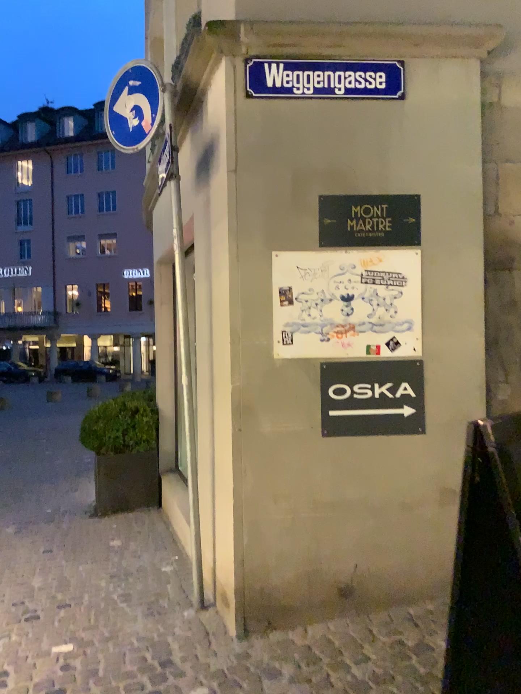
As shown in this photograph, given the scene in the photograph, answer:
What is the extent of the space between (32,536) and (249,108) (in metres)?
3.84

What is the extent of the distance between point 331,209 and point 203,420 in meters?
1.35

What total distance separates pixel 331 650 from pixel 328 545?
0.51 m

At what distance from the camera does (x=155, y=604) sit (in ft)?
11.5

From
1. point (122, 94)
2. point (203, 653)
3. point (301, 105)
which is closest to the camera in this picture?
point (203, 653)

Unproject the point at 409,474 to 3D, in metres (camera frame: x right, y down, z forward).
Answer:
(0.80, 0.72, 3.08)

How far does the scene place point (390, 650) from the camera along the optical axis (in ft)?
8.70

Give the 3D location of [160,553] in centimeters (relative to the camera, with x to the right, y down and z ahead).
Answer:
(-76, 165, 443)

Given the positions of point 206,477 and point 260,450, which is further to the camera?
point 206,477

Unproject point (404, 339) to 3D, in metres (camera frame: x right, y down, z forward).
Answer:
(0.77, 0.00, 3.07)

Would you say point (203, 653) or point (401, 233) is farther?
point (401, 233)

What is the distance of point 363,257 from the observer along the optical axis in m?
3.06

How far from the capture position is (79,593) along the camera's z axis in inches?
148

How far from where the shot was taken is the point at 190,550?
3.55 m

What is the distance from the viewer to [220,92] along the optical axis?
10.0ft

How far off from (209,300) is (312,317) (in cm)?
56

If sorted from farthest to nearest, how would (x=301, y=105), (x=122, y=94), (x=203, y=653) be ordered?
1. (x=122, y=94)
2. (x=301, y=105)
3. (x=203, y=653)

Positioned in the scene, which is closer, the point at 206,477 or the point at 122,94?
the point at 206,477

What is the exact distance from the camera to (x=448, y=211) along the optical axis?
10.2 feet

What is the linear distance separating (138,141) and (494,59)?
6.95 ft

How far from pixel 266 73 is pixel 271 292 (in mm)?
1153

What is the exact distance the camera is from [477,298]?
123 inches

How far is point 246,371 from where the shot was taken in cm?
303
